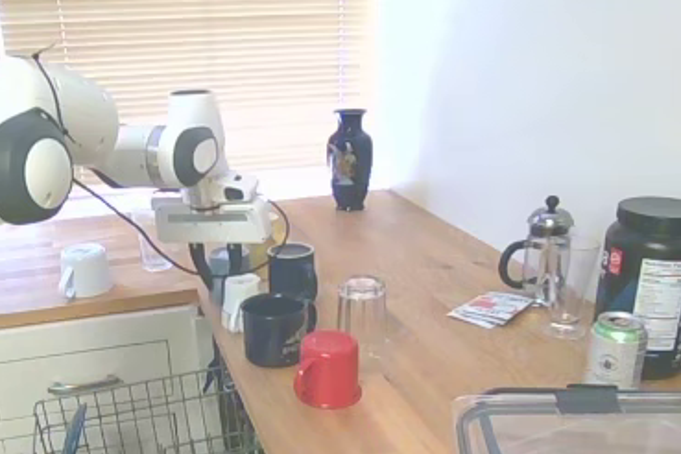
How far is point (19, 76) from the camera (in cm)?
74.9
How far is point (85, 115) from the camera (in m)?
0.812
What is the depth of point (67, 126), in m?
0.795
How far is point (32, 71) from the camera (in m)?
0.756
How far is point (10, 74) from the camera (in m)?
0.749
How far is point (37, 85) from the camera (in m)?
0.754
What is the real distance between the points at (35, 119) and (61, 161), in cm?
4.8
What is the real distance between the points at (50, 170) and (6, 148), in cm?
4.4
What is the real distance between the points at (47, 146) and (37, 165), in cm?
2.3
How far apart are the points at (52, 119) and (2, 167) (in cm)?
10.0
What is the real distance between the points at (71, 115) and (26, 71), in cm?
6.5
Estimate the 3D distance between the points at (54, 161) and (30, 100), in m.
0.102
